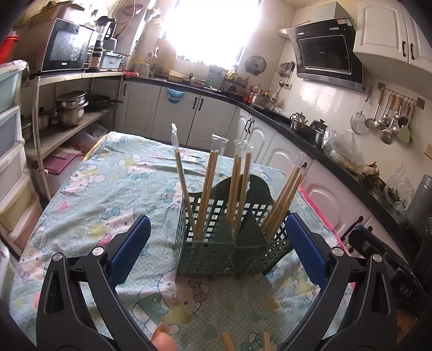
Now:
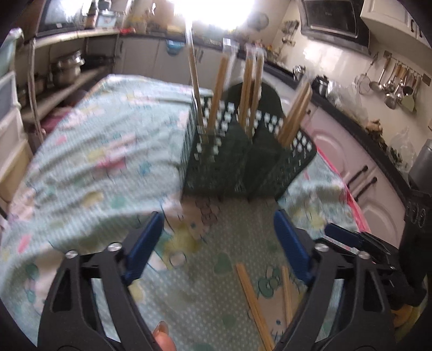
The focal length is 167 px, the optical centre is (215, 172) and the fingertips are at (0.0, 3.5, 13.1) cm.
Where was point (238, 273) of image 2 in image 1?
[223, 340]
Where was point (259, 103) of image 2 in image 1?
[247, 195]
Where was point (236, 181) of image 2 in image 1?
[225, 266]
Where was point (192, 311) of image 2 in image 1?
out of view
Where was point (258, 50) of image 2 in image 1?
[247, 144]
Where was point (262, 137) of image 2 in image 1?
[249, 226]
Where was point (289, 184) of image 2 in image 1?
[277, 261]
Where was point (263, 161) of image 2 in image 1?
[248, 252]
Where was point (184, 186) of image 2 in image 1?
[178, 269]
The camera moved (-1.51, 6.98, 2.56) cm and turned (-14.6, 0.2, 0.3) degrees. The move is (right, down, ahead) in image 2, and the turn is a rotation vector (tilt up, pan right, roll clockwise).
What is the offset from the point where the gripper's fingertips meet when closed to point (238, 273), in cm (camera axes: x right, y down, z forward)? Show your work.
Match in image 1: (223, 340)
Lens distortion: large, but it mostly cancels out here
With the camera's turn undone = (223, 340) rotated by (14.6, -0.2, -0.3) degrees = (222, 271)
Parallax in x = 222 - 238 = -16 px
Pixels from centre = 222 - 215 = 7 px
Depth = (focal length * move right - pixels from centre * move ahead) / parallax = (167 * (-1.51) - 7 * 2.56) / (-16) = (-252.17 - 17.92) / (-16) = -270.09 / (-16) = 16.9 cm
Right of the camera ~ 2.7 cm
Down from the camera ~ 11.9 cm
From the fingertips = (right, down, depth) - fingertips = (2.7, 11.9, 16.9) - (0.0, 3.5, 13.1) = (2.7, 8.4, 3.8) cm
Between the fingers? no
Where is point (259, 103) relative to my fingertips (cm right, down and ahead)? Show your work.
Match in image 1: (247, 195)
Lens distortion: too large to triangulate
Depth ~ 22.0 cm
Right of the camera ~ 6.3 cm
Down from the camera ~ -9.9 cm
From the fingertips = (right, down, depth) - fingertips = (6.3, -9.9, 22.0) - (0.0, 3.5, 13.1) = (6.3, -13.4, 8.9) cm
Between the fingers? no
